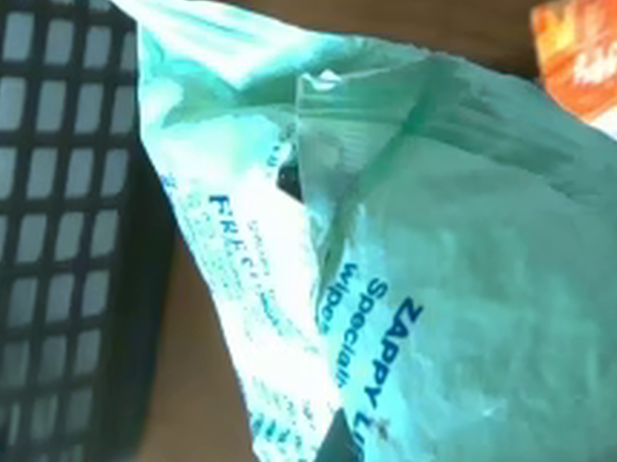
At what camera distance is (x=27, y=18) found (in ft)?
1.57

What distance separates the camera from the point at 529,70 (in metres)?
0.38

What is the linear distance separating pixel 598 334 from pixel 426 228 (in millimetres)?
15

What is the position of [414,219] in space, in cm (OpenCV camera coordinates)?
(0.8, -0.1, 7.2)

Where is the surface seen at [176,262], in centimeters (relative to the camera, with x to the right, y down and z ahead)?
(-7.8, 1.8, 59.4)

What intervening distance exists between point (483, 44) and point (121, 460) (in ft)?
1.21

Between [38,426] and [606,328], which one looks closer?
[606,328]

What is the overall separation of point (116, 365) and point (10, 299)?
91mm

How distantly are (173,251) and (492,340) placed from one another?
1.754 feet

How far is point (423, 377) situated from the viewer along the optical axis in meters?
0.07

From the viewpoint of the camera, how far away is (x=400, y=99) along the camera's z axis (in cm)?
8.0

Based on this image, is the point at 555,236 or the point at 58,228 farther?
the point at 58,228

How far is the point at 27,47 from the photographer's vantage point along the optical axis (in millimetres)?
484

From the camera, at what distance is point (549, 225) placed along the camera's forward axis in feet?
0.23

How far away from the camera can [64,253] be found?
1.764 feet

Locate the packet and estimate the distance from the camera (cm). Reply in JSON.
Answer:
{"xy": [466, 265], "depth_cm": 7.0}

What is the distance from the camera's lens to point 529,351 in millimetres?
67
